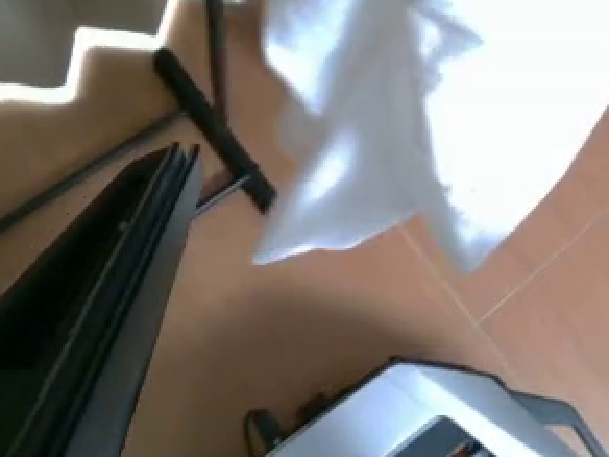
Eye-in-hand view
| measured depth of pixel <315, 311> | 1.2 m. |
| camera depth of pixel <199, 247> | 1.2 m. |
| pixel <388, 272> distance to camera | 1.2 m. |
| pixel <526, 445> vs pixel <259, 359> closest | Pixel <526, 445>. |
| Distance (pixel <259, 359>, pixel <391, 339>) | 0.2 m. |
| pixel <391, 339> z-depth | 1.2 m. |
